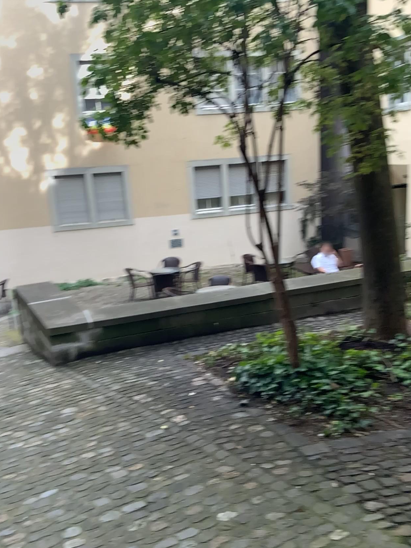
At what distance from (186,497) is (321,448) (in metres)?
0.89

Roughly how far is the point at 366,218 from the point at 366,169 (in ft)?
1.40

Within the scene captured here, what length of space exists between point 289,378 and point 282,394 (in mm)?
155

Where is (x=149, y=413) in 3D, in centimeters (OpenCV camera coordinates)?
(-41, 102, 386)

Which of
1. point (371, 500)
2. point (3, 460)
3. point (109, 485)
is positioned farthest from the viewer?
point (3, 460)

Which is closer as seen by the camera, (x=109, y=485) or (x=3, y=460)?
(x=109, y=485)

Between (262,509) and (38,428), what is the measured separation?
6.40ft

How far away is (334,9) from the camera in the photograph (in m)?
2.62

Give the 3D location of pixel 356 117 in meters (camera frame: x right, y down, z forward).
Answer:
(1.15, -1.19, 4.01)

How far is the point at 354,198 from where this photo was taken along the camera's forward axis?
15.3 ft

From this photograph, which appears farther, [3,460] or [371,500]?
[3,460]

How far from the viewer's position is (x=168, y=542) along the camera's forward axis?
2342mm

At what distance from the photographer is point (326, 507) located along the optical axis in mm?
2483

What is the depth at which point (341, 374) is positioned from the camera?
4.02m

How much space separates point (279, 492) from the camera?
2.65m

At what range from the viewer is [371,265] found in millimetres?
4623

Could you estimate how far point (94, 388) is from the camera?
14.8 feet

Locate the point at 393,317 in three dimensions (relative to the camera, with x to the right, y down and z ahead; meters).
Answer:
(1.71, 0.40, 4.77)

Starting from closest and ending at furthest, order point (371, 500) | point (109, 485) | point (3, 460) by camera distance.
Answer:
point (371, 500), point (109, 485), point (3, 460)

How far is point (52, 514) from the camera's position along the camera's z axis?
2.63m

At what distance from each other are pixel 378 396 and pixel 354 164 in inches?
77.5

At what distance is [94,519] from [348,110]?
3185 mm
